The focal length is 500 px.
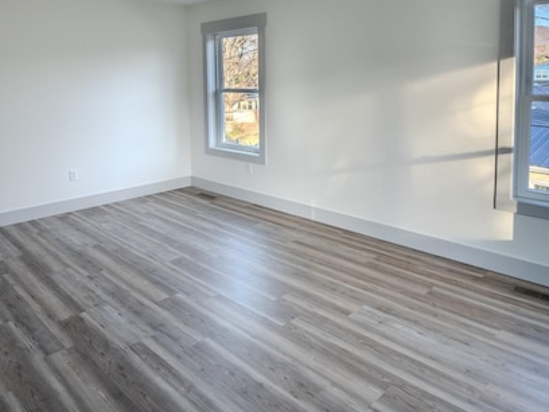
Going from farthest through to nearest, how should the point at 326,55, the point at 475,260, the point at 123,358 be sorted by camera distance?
the point at 326,55
the point at 475,260
the point at 123,358

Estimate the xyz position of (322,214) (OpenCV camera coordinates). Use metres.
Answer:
(0.51, 0.10, 5.59)

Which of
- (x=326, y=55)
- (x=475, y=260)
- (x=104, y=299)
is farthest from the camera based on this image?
(x=326, y=55)

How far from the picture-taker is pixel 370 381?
272 cm

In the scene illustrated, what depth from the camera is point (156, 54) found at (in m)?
6.51

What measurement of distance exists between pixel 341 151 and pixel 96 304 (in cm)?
293

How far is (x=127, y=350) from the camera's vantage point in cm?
293

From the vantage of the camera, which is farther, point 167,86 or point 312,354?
point 167,86

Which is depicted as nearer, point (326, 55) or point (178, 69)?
point (326, 55)

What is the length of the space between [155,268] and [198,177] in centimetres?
306

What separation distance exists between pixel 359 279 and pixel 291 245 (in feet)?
3.12

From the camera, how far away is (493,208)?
4.23 metres

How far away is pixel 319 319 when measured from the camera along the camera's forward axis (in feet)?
11.1

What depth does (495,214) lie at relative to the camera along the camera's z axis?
13.9 feet

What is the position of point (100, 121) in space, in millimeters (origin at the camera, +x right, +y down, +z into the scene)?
(-2167, -1045, 6059)

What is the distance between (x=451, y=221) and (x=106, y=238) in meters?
3.26

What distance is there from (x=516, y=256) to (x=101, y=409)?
332 cm

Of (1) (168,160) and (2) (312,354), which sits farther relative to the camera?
(1) (168,160)

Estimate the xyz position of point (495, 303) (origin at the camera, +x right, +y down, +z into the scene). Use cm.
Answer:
(155, 69, 371)

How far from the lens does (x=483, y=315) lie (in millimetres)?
3523

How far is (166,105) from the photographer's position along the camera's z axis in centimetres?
675

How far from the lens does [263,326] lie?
3.27 metres

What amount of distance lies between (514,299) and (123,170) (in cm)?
469
